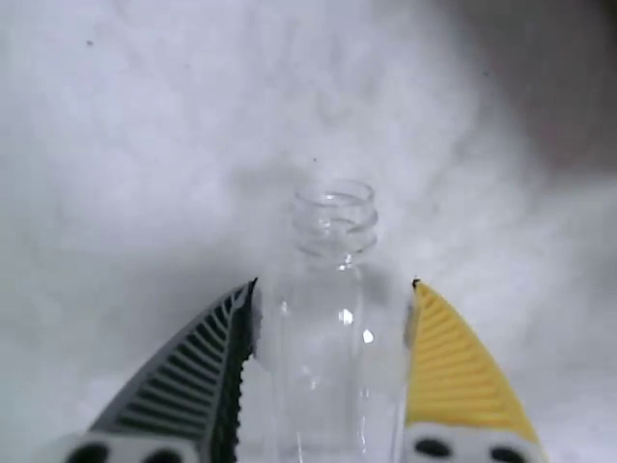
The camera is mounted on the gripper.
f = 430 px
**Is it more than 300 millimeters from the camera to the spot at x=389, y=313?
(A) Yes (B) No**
B

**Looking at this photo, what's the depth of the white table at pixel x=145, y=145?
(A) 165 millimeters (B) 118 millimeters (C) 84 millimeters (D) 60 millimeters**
B

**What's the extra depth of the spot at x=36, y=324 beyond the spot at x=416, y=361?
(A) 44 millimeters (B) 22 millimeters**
A

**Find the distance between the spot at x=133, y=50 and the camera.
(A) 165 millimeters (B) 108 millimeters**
B

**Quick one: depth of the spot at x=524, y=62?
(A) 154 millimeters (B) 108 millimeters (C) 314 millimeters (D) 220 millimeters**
B

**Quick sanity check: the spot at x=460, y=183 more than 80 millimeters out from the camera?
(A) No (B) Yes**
B

